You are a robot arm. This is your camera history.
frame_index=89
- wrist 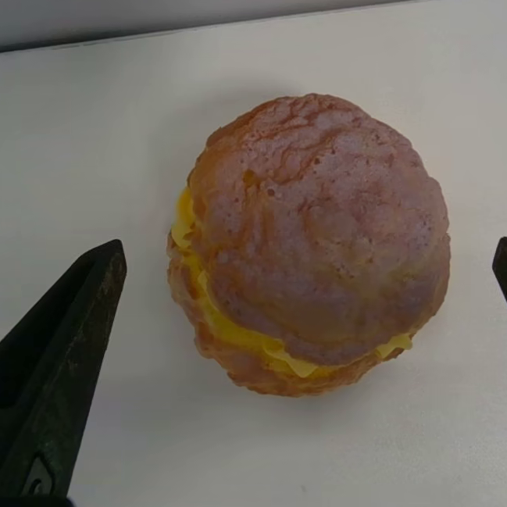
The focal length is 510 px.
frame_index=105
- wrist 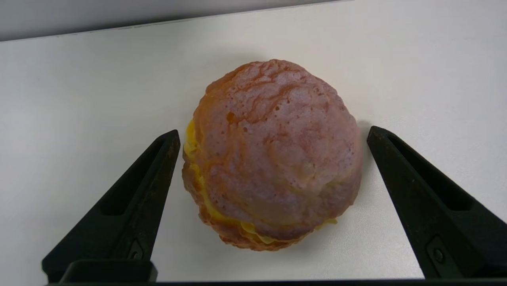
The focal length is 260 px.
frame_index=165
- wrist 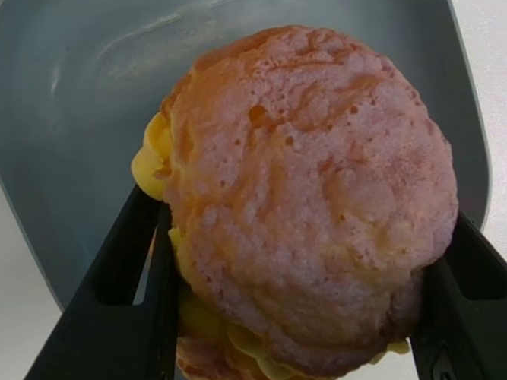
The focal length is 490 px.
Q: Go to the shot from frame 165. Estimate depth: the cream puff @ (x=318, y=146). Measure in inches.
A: 3.6 inches
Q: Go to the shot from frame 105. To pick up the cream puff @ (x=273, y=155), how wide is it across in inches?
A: 2.7 inches
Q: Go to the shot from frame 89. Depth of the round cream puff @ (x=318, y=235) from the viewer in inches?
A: 4.1 inches
